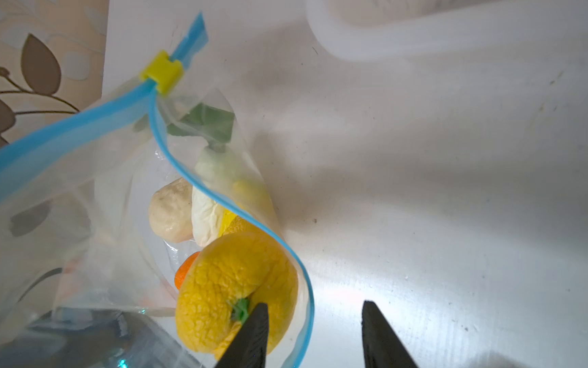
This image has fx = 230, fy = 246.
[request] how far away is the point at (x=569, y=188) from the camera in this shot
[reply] 12.3 cm
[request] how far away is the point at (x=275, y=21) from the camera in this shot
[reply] 26.8 cm
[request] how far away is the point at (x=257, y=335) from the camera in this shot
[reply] 7.8 cm
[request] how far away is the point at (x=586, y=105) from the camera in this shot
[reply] 12.0 cm
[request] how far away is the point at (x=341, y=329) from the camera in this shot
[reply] 20.9 cm
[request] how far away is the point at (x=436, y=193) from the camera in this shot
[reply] 16.5 cm
